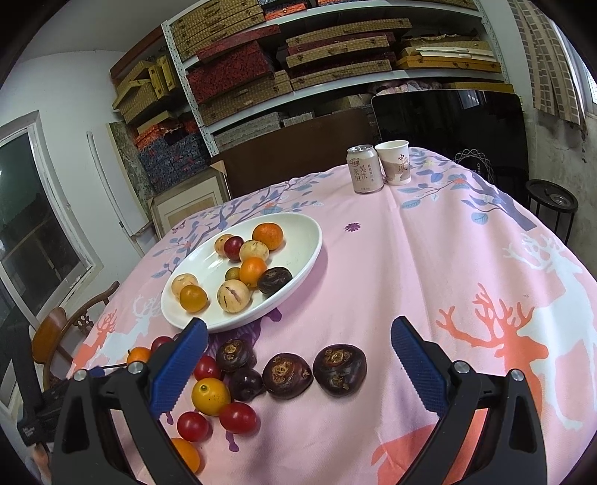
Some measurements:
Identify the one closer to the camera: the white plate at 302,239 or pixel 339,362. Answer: Pixel 339,362 is closer.
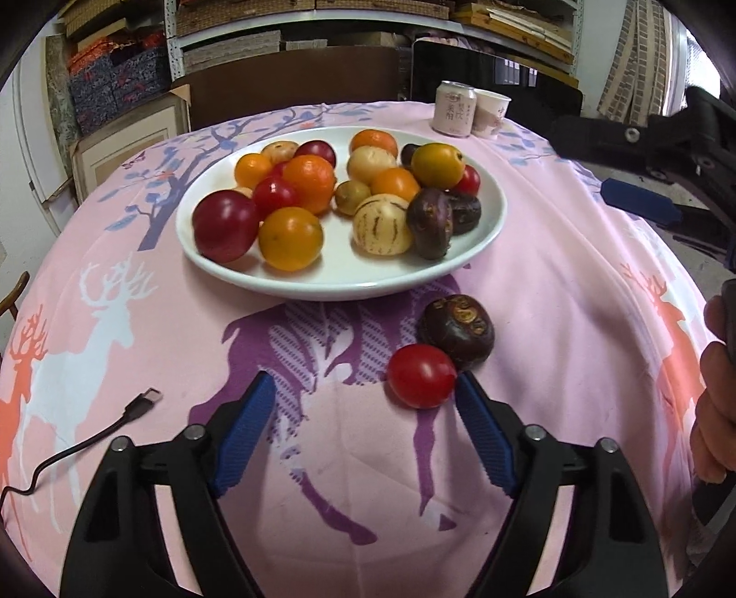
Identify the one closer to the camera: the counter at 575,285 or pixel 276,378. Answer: Pixel 276,378 is closer.
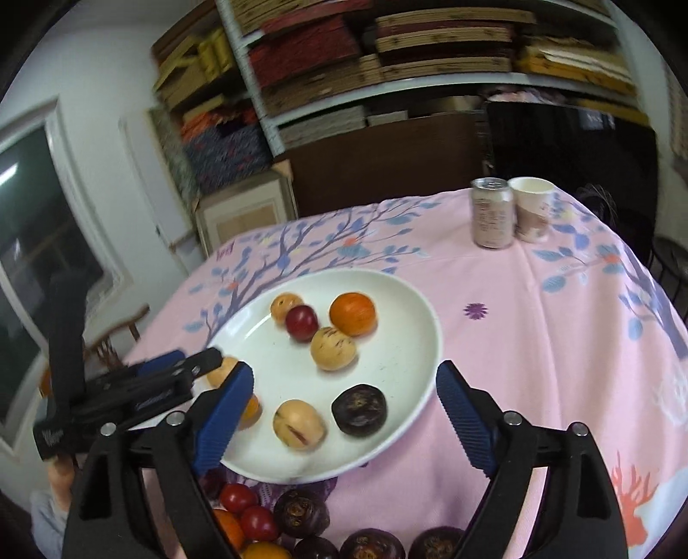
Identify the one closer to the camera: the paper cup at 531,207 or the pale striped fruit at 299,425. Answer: The pale striped fruit is closer.
